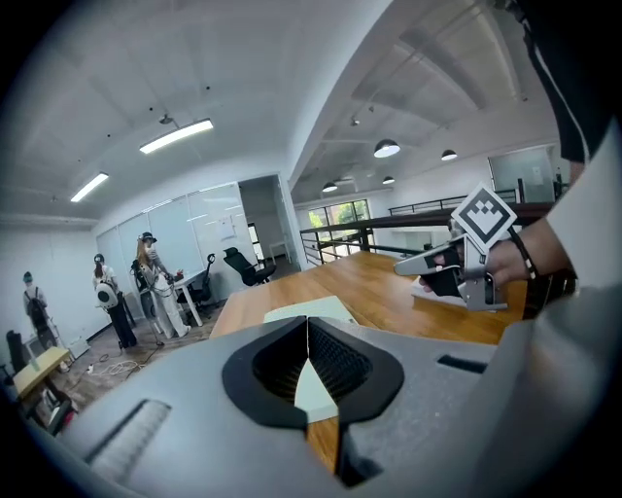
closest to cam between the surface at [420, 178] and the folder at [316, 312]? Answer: The folder at [316, 312].
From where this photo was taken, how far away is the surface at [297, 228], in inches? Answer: The depth is 124 in.
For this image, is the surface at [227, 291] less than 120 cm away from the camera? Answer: Nope
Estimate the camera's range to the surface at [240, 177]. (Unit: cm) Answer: 273 cm.
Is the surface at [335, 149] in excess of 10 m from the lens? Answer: Nope
